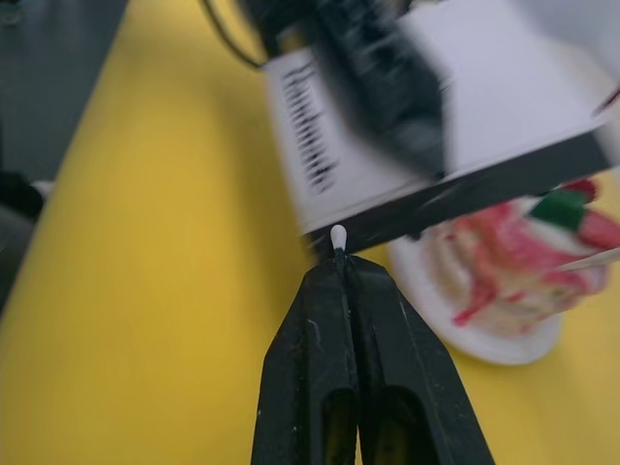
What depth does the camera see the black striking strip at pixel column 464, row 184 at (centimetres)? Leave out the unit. 10.8
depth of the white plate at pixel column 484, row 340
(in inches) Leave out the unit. 8.1
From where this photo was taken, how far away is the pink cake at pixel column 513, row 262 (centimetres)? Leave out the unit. 18.3
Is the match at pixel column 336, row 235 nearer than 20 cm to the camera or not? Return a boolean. true
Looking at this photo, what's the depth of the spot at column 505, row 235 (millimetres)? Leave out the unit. 188
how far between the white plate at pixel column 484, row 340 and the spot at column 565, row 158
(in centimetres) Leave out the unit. 12.7
